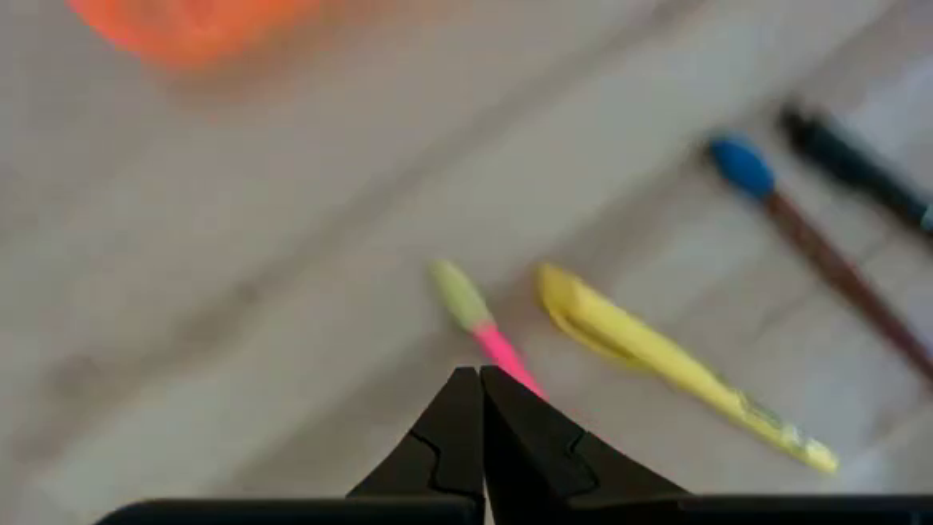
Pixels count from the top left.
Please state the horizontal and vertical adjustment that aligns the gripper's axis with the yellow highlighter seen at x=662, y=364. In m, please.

Right 0.073 m; down 0.030 m.

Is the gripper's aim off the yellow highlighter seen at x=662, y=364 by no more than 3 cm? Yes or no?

No.

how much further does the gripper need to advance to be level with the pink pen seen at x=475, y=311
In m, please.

0.062 m.

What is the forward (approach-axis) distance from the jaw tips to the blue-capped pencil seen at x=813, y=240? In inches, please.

3.4 in.

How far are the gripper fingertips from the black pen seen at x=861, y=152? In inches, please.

6.9 in.

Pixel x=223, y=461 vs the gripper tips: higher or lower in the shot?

Lower.

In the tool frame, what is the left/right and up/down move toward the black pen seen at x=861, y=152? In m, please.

Right 0.145 m; up 0.040 m.

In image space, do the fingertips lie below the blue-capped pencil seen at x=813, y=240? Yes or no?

Yes.

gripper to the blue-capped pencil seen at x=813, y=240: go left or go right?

Right.

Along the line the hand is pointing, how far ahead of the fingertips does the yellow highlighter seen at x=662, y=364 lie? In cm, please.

6.5 cm.

